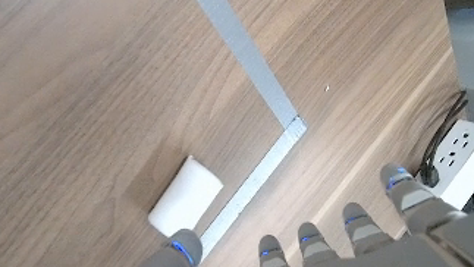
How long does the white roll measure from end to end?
5.3 cm end to end.
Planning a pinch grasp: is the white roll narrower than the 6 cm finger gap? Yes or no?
yes
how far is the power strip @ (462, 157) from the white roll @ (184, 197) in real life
About 34.9 cm.
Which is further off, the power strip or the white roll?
The power strip, it's more distant.
